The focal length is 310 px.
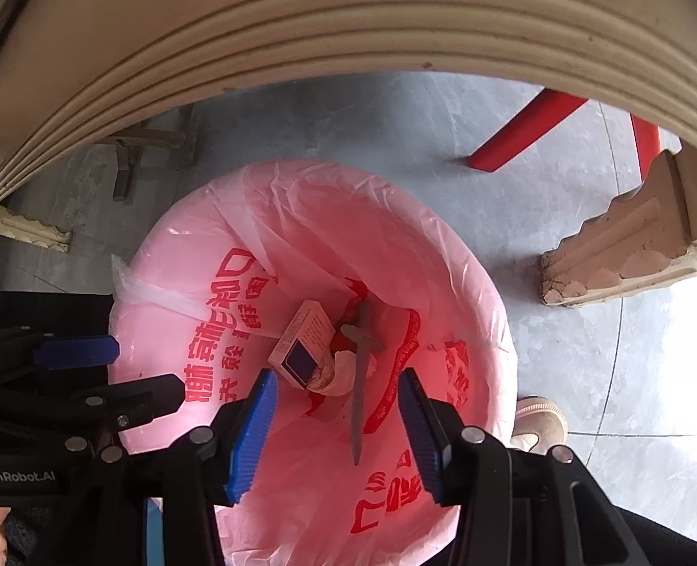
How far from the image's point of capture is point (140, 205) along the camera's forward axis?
574mm

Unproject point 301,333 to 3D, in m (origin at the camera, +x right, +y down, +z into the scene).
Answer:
(-0.050, 0.054, 0.333)

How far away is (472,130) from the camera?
1.387 feet

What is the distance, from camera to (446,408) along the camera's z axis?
3.53 inches

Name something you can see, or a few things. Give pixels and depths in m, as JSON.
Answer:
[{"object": "small medicine box", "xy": [303, 346], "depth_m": 0.335}, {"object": "pink plastic bag", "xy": [468, 280], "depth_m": 0.130}]

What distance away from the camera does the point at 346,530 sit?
0.156m

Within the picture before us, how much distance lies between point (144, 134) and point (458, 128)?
1.986 ft

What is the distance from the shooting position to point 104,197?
63.0 centimetres

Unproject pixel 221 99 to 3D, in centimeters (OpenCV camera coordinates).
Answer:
(-27.2, -40.5, 56.0)

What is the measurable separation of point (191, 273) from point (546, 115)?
379 millimetres

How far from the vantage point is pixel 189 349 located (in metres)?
0.242

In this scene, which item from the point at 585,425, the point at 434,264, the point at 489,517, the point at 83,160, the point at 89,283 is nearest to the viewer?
the point at 489,517

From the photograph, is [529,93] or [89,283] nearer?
[529,93]

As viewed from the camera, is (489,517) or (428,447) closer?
(489,517)

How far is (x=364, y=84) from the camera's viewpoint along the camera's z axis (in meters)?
0.481

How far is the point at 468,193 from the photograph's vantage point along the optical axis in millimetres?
408

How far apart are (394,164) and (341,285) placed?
0.723ft

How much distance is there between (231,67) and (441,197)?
15.22 inches
